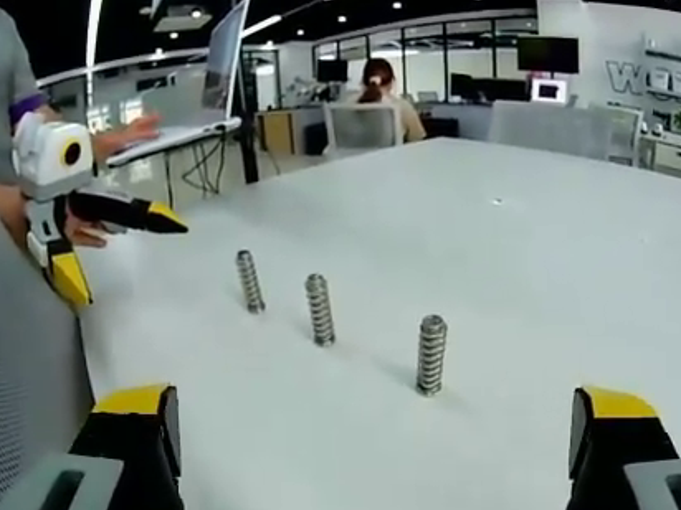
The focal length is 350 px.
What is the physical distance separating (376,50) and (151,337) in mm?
6374

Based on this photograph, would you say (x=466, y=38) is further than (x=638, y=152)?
Yes

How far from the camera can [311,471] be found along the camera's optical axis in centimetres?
16.6

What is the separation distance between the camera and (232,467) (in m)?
0.169

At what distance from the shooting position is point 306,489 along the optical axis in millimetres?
156

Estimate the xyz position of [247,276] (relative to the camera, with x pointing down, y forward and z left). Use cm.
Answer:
(1.9, 30.1, 8.2)

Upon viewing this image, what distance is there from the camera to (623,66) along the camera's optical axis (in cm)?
312.8

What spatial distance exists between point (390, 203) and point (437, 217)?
3.83 inches

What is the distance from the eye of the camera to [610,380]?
18.2 cm

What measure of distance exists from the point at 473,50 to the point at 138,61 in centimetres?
565.3

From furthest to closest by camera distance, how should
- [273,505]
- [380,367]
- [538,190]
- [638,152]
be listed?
[638,152] > [538,190] > [380,367] > [273,505]

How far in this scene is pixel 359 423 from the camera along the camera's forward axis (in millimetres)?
196

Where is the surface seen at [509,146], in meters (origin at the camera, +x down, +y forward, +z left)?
(-0.381, 1.085, -0.590)

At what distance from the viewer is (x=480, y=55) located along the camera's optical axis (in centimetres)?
474.8

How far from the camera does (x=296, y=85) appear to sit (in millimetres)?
5340

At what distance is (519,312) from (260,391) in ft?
0.720

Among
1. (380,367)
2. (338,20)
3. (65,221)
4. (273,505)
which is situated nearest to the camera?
(273,505)

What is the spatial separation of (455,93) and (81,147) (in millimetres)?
5616

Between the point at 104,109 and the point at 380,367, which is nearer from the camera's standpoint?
the point at 380,367

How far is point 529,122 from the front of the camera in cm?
102.1

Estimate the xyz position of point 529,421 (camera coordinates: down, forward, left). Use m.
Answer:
(0.104, 0.174, -0.113)

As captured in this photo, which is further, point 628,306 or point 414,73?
point 414,73

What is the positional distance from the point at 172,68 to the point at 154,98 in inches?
23.85
